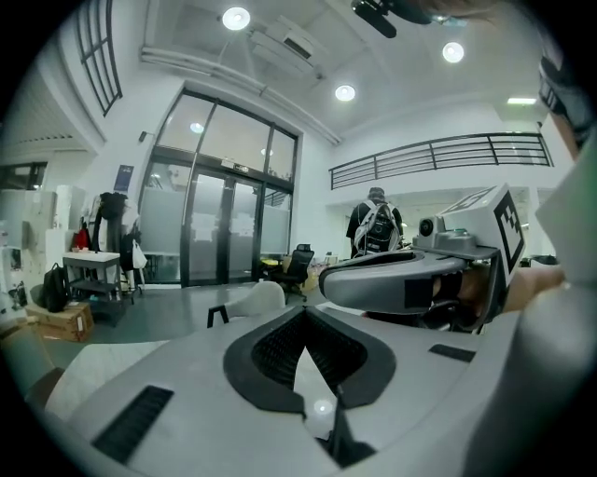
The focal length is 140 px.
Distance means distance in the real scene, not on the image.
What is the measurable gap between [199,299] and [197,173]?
235.6 centimetres

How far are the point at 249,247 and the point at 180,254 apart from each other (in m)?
1.436

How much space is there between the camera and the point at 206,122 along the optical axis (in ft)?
7.340

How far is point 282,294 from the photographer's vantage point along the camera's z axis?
2.737 ft

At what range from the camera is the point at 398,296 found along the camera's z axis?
0.270ft

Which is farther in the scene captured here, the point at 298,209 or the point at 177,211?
the point at 298,209

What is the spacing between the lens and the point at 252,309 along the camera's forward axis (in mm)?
877

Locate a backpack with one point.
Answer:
(376, 222)

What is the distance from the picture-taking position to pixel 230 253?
2830mm

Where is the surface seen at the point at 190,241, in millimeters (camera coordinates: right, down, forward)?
(-2142, 68, 2301)

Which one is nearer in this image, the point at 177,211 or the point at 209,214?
the point at 177,211

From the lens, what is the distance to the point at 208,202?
97.99 inches

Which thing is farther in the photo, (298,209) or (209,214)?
(298,209)

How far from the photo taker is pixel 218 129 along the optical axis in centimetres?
244.4

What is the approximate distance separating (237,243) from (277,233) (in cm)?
104.8

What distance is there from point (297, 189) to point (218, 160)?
1998 millimetres

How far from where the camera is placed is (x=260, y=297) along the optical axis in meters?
0.893

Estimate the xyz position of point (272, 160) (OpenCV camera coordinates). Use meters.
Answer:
(-0.771, -2.040, 3.387)
